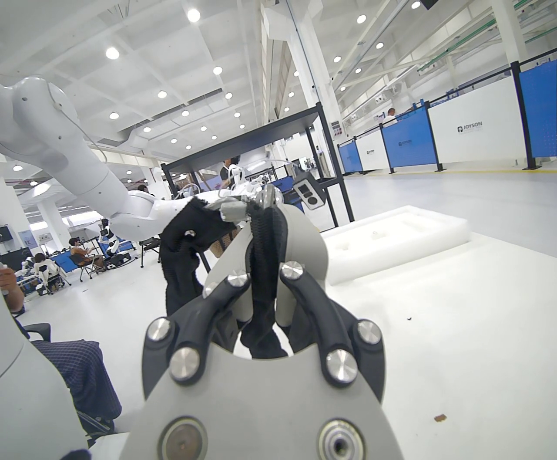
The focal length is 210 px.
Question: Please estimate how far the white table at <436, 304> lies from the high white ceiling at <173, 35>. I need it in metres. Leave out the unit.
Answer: 5.38

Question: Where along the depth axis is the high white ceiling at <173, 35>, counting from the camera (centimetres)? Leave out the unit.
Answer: 369

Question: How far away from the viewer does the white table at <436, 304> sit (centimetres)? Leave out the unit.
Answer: 29

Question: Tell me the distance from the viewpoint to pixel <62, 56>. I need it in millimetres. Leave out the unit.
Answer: 3132

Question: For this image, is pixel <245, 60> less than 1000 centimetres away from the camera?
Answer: yes

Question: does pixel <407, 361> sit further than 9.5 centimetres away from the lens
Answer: yes

